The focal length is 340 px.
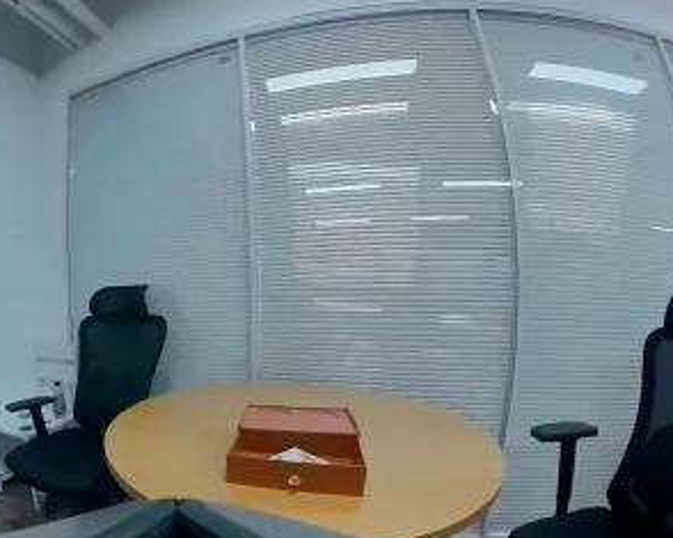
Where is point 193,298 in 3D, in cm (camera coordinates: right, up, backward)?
(-65.8, -12.8, -153.2)

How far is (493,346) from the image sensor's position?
1485 millimetres

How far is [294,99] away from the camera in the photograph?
1605mm

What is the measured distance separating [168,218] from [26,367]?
1.238 metres

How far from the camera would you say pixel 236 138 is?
160.3 cm

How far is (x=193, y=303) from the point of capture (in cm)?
153.0

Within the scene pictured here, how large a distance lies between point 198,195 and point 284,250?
507 millimetres

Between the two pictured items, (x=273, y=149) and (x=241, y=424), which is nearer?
(x=241, y=424)

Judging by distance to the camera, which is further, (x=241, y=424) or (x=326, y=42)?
(x=326, y=42)

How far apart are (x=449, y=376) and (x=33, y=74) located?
115.08 inches

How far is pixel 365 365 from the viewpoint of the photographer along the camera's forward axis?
1.483 meters

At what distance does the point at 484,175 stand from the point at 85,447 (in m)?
2.056

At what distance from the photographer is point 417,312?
1502 mm

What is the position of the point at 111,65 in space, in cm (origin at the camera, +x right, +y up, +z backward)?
(-117.8, 128.1, -164.9)

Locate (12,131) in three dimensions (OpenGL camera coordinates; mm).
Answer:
(-1757, 938, -1406)

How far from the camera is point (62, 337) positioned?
1.492m

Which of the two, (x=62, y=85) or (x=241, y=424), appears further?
(x=62, y=85)

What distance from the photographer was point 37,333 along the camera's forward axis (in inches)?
58.47

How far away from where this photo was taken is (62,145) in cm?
160.3

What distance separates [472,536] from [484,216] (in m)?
1.380

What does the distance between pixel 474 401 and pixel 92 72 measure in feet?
8.674
